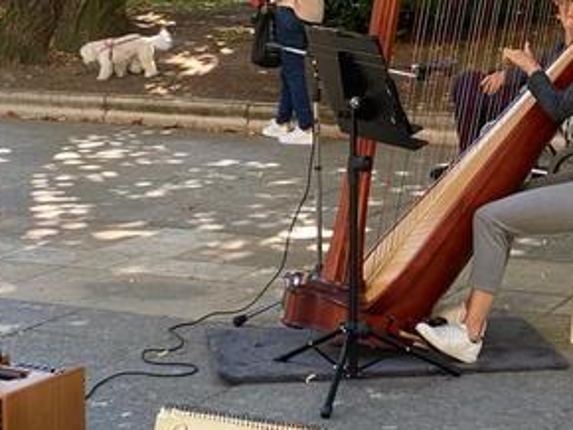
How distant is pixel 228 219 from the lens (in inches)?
386

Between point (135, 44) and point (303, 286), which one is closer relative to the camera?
point (303, 286)

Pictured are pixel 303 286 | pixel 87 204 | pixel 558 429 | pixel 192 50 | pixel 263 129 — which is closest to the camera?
pixel 558 429

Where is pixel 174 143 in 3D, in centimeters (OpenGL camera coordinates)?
(-79, 51, -1268)

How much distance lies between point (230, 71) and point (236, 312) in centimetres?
724

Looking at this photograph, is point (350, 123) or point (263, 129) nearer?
point (350, 123)

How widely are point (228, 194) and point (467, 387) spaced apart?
14.5ft

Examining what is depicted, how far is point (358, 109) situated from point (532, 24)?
1.60 m

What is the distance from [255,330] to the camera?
23.4 feet

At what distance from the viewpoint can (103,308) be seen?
303 inches

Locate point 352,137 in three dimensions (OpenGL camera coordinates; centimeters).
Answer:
(24, 28, -638)

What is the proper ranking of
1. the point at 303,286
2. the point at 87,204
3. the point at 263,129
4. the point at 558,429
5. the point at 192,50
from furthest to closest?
the point at 192,50 > the point at 263,129 > the point at 87,204 > the point at 303,286 > the point at 558,429

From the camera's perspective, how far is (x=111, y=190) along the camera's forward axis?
426 inches

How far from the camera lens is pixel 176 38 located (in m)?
16.3

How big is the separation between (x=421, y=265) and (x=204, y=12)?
11.6 meters

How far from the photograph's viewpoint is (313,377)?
21.2 feet

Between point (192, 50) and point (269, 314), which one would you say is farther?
point (192, 50)

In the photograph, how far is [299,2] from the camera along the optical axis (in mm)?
12305

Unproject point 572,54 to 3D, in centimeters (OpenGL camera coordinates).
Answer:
(111, 63, -686)

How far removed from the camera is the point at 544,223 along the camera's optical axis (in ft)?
21.5

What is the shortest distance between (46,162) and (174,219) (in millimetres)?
2249

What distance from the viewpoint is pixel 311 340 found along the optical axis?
6832 millimetres

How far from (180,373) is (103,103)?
7439 mm
